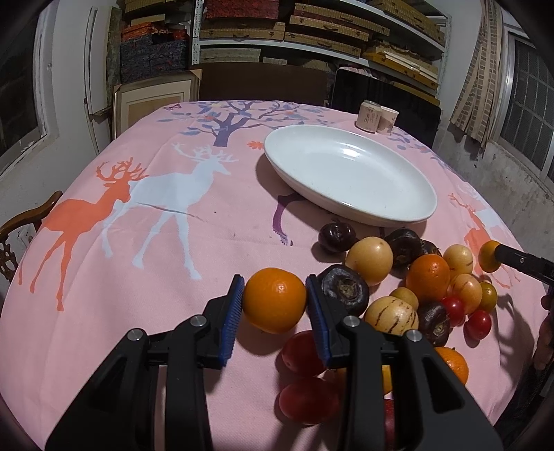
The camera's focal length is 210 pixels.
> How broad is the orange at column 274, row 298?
My estimate is 1.3 inches.
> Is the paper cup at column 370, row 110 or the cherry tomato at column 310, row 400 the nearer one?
The closer one is the cherry tomato.
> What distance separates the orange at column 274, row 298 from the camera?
I'd say 3.9 inches.
